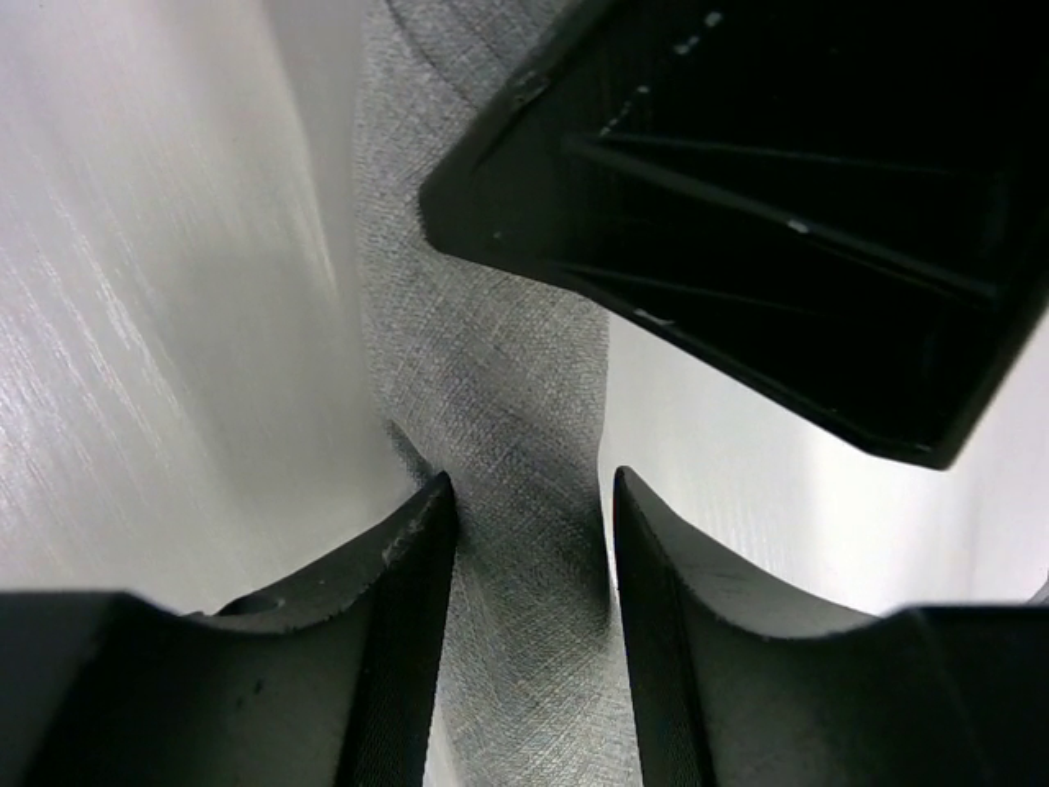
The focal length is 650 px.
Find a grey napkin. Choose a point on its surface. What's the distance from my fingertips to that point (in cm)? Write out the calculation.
Where the fingertips would meet: pixel (526, 477), depth ≈ 14.9 cm
Grey napkin: pixel (485, 359), depth ≈ 12.5 cm
Ahead = object depth - fingertip depth = 12.5 - 14.9 = -2.4 cm
Right of the fingertips ≈ -0.8 cm
Down from the fingertips ≈ -2.6 cm
Distance = √(ahead² + right² + down²) = √((-2.4)² + (-0.8)² + (-2.6)²) = 3.6 cm
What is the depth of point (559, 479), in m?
0.13
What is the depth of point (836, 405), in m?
0.08
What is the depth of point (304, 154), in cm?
11.7
